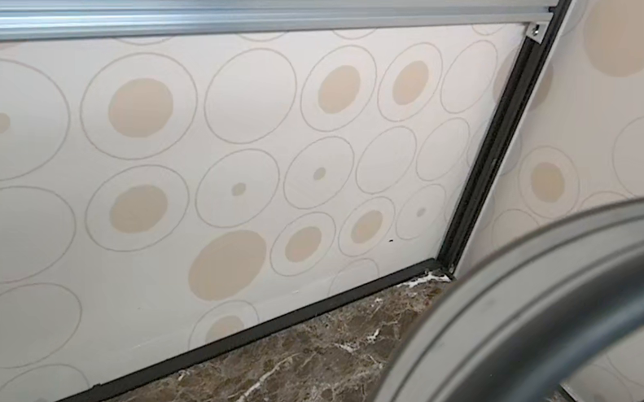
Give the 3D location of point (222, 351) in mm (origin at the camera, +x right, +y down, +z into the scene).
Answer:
(-127, 186, 731)

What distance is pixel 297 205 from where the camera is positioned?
2.319 feet

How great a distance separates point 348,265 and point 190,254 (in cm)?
27.8

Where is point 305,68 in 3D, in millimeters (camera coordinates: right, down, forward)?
(-15, -132, 587)

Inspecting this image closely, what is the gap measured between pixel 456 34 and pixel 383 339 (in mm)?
404

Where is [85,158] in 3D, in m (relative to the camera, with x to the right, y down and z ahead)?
(-0.211, -0.036, 0.511)

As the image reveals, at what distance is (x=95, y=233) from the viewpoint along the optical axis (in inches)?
22.18

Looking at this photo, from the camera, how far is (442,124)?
77.4 cm

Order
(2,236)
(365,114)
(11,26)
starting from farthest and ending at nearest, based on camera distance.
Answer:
(365,114)
(2,236)
(11,26)

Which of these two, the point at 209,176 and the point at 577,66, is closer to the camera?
the point at 209,176

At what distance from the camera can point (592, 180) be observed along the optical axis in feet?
2.43

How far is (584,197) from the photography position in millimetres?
755

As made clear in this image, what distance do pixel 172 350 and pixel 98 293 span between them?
0.15 meters

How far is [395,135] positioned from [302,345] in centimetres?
29.2

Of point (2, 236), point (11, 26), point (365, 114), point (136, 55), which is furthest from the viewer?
point (365, 114)

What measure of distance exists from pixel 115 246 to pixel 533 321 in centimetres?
57.2

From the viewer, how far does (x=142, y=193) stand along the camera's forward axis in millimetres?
567

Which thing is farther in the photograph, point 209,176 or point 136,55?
point 209,176

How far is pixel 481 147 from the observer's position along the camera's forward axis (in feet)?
2.82

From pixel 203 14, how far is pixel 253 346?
1.389ft

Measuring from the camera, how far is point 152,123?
1.727 ft

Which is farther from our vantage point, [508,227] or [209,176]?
[508,227]

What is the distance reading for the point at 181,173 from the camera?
0.58 metres
